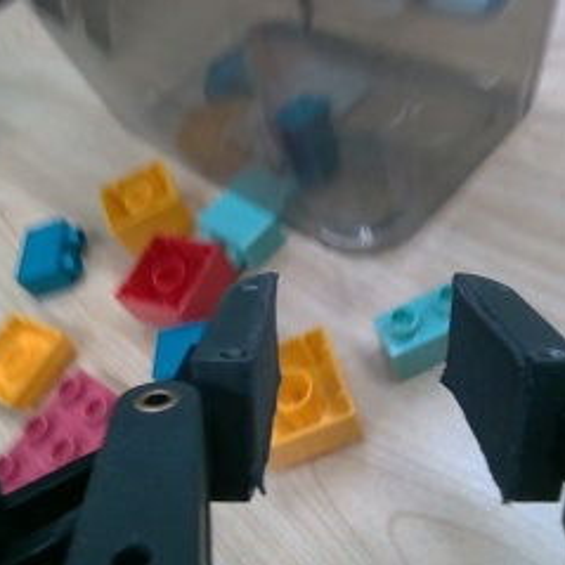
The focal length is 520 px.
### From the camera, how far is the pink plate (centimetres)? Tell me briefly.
Roughly 17.9 centimetres from the viewpoint.

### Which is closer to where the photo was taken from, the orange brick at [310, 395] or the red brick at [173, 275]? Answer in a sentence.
That would be the orange brick.

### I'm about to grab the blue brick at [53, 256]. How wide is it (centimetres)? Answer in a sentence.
It's about 2.8 centimetres across.

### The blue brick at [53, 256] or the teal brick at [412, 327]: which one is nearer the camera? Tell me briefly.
The teal brick, by the look of it.

